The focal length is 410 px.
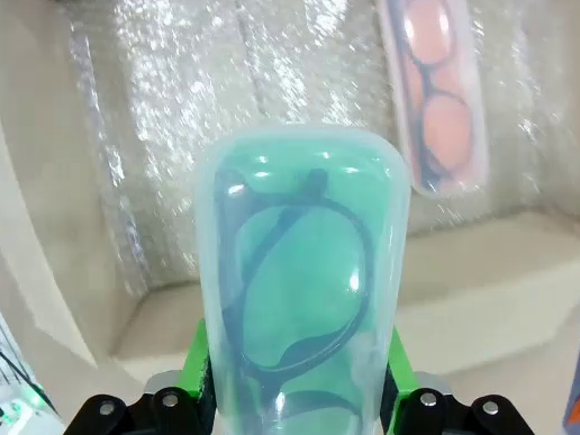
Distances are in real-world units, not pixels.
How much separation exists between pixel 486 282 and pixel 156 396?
0.204m

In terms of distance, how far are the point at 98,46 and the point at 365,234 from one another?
260mm

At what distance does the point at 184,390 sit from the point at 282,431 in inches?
1.55

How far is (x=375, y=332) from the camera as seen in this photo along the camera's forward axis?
12.0cm

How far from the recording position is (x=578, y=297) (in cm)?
25.4

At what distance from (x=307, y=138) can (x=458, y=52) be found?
0.195 metres

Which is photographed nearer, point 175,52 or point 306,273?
point 306,273

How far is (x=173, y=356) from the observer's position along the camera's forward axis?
9.23 inches

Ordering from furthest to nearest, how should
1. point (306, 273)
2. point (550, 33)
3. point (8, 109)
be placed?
point (550, 33)
point (8, 109)
point (306, 273)

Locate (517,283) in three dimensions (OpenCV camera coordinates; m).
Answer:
(0.142, 0.040, 0.224)

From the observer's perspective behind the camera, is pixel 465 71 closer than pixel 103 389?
Yes

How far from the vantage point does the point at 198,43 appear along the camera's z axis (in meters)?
0.268

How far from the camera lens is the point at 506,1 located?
249mm

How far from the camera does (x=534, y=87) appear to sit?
10.28 inches

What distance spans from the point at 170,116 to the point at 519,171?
27.6cm

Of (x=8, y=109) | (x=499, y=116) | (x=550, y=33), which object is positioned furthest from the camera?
(x=499, y=116)

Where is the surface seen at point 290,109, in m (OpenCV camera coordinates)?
(0.000, -0.077, 0.283)

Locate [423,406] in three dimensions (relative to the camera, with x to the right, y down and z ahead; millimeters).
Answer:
(37, 52, 99)

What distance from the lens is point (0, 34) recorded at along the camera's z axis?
0.178 m

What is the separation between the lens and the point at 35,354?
358 mm

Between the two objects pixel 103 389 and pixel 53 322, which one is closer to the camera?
pixel 53 322

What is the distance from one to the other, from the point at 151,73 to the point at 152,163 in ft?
0.220

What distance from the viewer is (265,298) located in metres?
0.118
